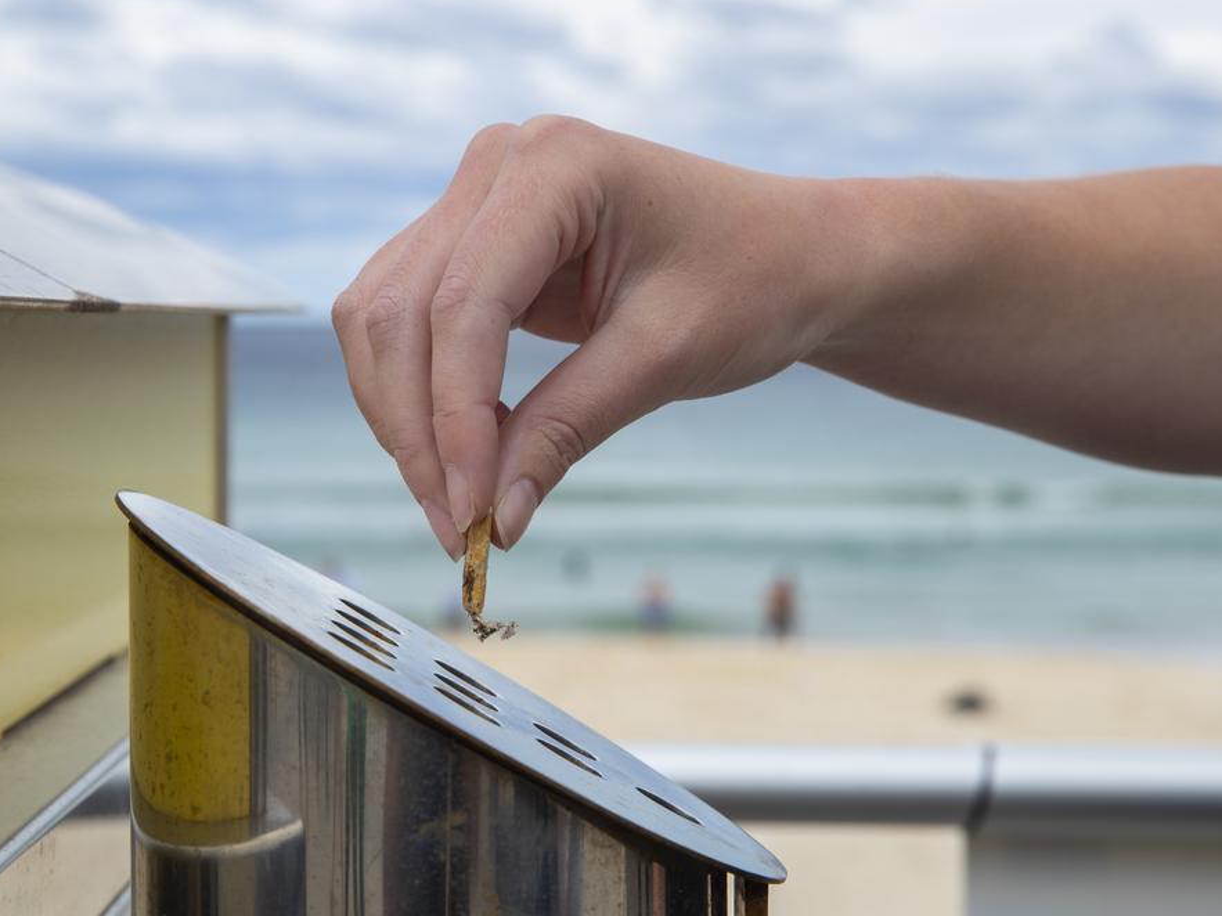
I'd like the distance from the camera to the cigarette butt at (479, 580). (Unit: cm)
=> It's roughly 46.7 cm from the lens.
Along the viewing direction, how far away is the spot at (554, 212)? (Unit: cm)
=> About 46.6 cm.
In the actual world, the cigarette butt at (479, 580) is how far from the cigarette disposal bin at (375, 764)? (Unit: cm)
=> Close to 7.5 cm.
distance the metal ashtray lid at (447, 688) and the spot at (165, 634)
(Unit: cm)
=> Best guess: 6.6 cm.
If I'm looking through this camera, how far away is the metal ashtray lid at (447, 688)? (Unit: cm)
=> About 43.5 cm.
I'm trying to tell which is farther from the camera, the cigarette disposal bin at (375, 764) or the spot at (550, 418).
=> Farther: the spot at (550, 418)
